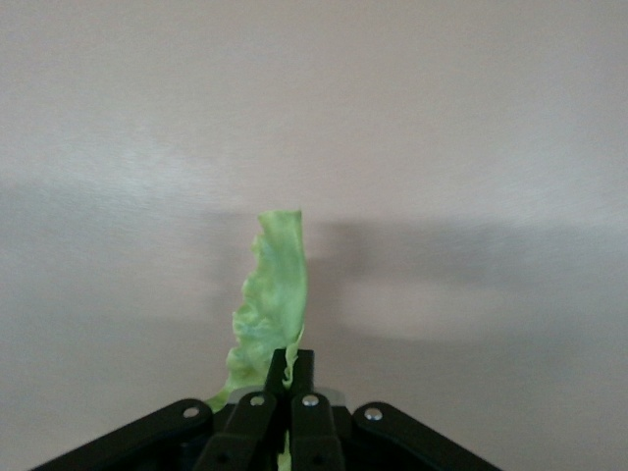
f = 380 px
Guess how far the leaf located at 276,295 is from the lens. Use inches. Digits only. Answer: 6.0
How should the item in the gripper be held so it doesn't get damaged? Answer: Gently, with a light grip
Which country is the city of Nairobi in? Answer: Kenya
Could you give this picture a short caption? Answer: Robot gripper holding a leafy green piece
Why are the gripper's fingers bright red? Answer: The gripper's fingers are actually black, not red.
